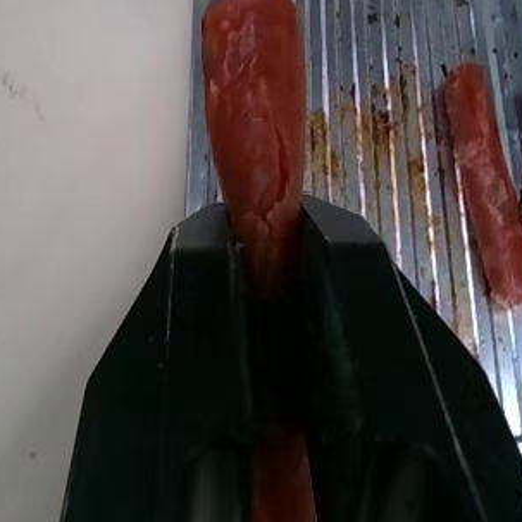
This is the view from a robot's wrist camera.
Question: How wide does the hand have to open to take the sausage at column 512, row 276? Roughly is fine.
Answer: About 2 centimetres

